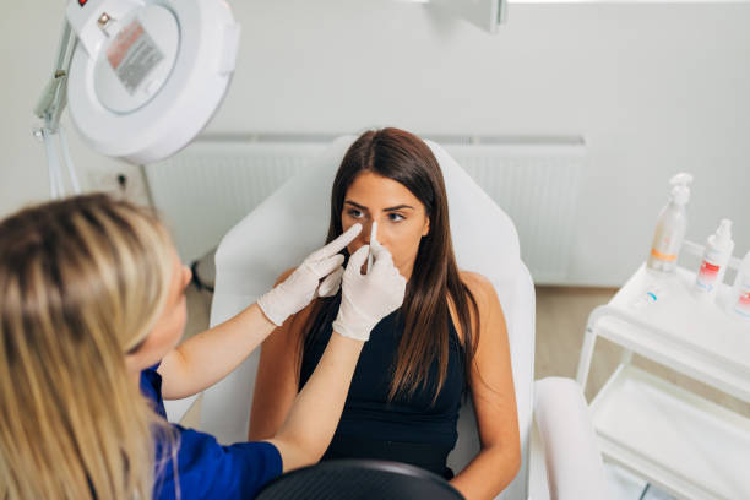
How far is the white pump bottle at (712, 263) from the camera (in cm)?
136.9
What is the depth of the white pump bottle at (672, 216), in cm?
141.4
